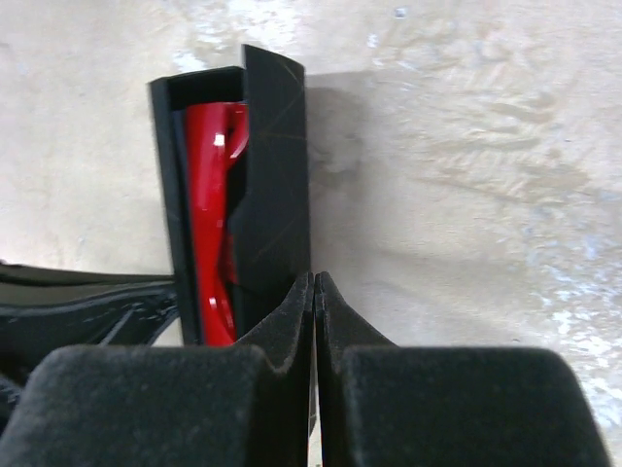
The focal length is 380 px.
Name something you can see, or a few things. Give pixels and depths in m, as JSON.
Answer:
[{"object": "case", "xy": [277, 165], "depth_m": 0.150}, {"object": "sunglasses", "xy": [208, 195], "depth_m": 0.163}]

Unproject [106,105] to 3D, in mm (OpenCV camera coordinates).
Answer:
(-119, -75, 212)

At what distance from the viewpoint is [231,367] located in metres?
0.034

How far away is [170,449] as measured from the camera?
1.16 inches

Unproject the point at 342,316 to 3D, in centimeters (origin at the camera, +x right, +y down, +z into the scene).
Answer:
(0.6, 2.0, 9.8)

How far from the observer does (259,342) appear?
81 millimetres

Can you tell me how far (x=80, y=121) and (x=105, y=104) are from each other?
24 millimetres

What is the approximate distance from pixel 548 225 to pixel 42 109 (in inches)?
11.13

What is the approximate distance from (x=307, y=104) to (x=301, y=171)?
0.031 meters

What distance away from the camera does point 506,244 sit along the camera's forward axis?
5.96 inches

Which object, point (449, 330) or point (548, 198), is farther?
point (449, 330)

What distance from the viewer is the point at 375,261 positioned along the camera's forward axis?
0.570 ft

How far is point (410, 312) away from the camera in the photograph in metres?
0.173

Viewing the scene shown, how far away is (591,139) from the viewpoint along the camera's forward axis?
0.133m

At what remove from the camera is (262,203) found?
0.149m

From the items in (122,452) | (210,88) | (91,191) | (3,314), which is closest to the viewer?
(122,452)

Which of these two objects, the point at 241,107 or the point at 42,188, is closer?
the point at 241,107

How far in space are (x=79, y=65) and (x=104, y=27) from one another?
29mm
